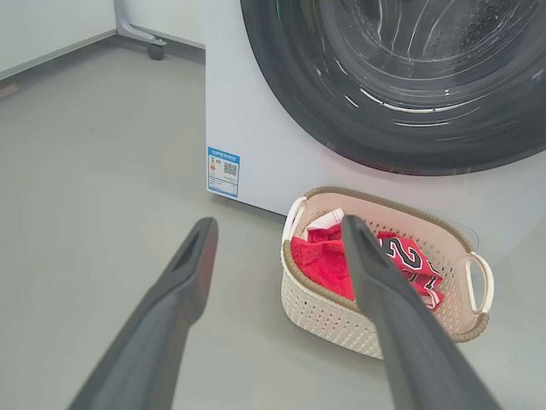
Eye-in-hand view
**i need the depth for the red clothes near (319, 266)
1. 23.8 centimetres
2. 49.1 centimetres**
2. 49.1 centimetres

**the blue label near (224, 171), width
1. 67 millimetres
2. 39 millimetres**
1. 67 millimetres

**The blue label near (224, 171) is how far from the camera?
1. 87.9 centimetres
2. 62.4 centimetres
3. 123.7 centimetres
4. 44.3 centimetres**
2. 62.4 centimetres

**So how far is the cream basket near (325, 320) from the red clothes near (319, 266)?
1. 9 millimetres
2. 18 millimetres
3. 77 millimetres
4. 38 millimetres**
3. 77 millimetres

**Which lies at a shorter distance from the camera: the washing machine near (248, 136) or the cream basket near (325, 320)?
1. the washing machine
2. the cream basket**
2. the cream basket

